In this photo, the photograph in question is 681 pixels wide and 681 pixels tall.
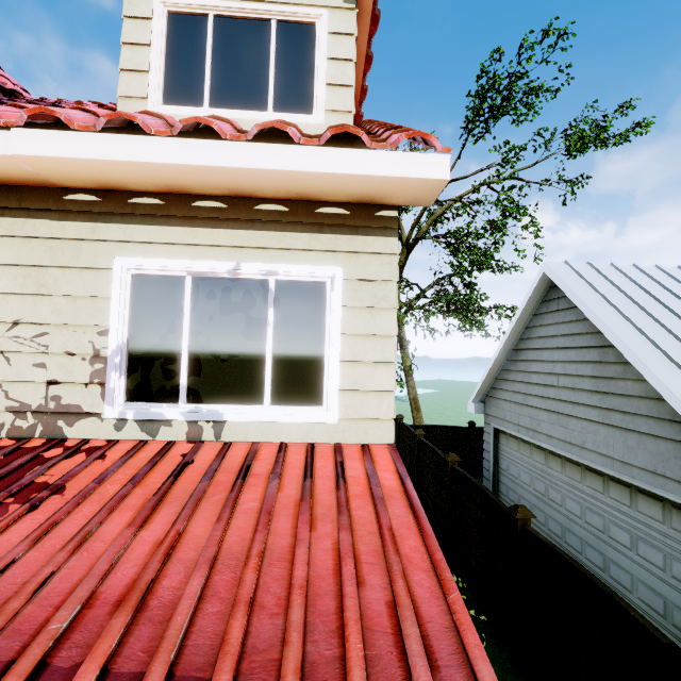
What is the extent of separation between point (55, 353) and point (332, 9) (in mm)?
4016

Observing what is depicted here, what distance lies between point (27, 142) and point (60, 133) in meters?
0.24

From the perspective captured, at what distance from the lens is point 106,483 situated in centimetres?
230

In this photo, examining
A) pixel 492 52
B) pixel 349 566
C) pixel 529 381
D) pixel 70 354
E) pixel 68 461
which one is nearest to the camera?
pixel 349 566

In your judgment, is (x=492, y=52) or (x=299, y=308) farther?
(x=492, y=52)

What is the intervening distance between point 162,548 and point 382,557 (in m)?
1.14

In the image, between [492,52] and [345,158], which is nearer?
[345,158]

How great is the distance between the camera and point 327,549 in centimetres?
182

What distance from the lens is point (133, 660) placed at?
1257 millimetres

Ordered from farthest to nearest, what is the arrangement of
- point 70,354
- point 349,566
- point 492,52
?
point 492,52 > point 70,354 > point 349,566

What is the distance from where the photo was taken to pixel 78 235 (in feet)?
9.77

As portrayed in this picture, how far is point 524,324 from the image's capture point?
304 inches

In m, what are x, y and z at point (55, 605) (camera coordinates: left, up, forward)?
(1.21, -1.13, 1.45)

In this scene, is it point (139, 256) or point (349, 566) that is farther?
point (139, 256)

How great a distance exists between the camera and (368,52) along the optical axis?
418 cm

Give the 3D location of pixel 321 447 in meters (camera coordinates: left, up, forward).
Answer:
(0.16, -0.92, 2.93)

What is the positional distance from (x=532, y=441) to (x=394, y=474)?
6188 millimetres

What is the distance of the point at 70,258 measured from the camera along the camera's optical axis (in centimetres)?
297

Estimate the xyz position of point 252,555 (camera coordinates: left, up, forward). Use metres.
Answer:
(0.45, -1.09, 1.73)

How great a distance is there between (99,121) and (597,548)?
338 inches

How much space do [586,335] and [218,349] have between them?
6.17 m

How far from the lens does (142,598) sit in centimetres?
149

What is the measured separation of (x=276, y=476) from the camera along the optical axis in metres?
2.45
